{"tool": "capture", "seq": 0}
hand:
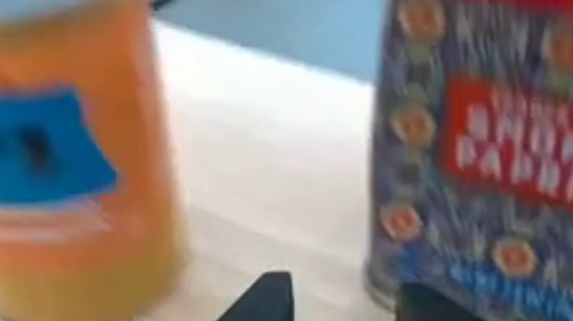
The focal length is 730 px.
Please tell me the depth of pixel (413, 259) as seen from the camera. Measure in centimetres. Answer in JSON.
{"value_cm": 13.1}
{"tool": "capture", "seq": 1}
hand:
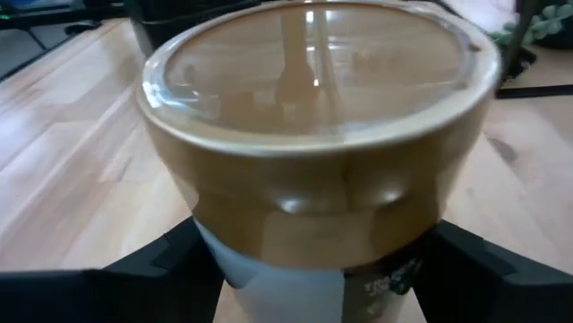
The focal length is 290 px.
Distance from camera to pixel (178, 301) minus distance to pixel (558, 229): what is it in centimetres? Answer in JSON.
{"value_cm": -6.9}
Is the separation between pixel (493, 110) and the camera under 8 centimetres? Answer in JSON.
{"value": false}
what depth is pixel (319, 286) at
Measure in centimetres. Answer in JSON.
{"value_cm": 6.2}
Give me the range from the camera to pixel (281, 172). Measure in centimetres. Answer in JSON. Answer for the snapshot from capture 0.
{"value_cm": 19.2}
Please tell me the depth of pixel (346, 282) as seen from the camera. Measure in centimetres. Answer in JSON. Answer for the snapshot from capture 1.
{"value_cm": 6.2}
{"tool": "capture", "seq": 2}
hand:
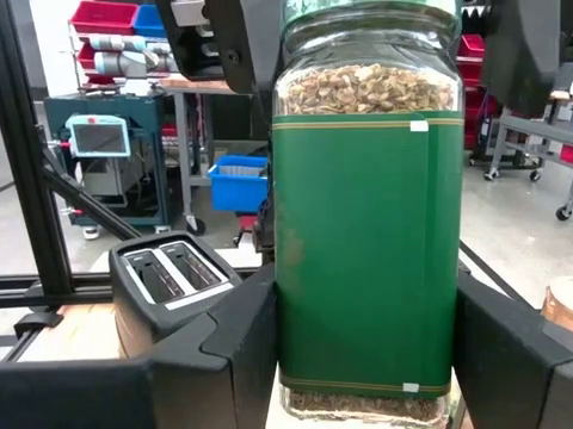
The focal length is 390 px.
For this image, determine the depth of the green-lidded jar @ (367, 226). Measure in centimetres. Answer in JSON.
{"value_cm": 8.2}
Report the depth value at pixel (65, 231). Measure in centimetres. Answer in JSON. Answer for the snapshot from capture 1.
{"value_cm": 16.1}
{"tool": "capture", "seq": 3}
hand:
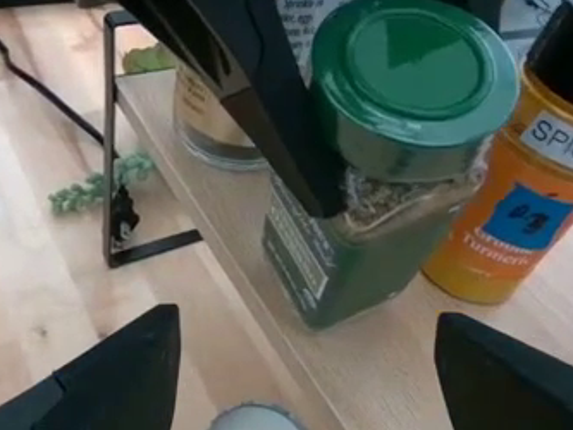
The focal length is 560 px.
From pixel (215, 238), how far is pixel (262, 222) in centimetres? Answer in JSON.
{"value_cm": 2.1}
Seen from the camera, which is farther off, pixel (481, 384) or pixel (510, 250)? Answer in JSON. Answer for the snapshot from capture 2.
{"value": "pixel (510, 250)"}
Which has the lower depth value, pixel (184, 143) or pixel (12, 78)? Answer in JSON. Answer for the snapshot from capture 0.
{"value": "pixel (12, 78)"}
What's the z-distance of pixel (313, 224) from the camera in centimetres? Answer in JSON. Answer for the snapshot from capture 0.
{"value_cm": 17.6}
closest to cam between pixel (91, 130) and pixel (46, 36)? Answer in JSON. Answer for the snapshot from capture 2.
{"value": "pixel (91, 130)"}
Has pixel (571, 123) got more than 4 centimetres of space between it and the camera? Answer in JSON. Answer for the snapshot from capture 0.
{"value": true}
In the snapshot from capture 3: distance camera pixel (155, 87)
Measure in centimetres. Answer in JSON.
{"value_cm": 27.3}
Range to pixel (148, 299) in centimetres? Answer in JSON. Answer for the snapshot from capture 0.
{"value_cm": 15.4}
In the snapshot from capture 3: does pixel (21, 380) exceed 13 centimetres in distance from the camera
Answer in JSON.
{"value": true}
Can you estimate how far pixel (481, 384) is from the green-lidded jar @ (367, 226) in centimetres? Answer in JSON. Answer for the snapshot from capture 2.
{"value_cm": 4.0}
